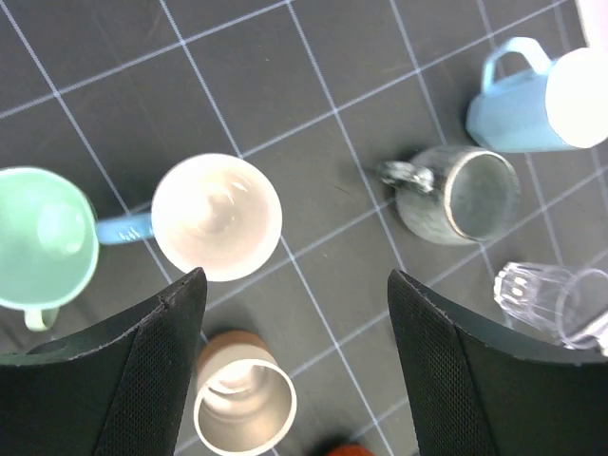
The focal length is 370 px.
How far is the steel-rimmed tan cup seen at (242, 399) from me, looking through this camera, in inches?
13.8

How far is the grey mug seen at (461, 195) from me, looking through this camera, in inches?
16.0

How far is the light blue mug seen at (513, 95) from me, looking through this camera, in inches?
13.3

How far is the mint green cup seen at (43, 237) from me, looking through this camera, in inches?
11.4

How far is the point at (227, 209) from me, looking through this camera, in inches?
13.5

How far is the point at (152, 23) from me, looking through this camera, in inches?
12.2

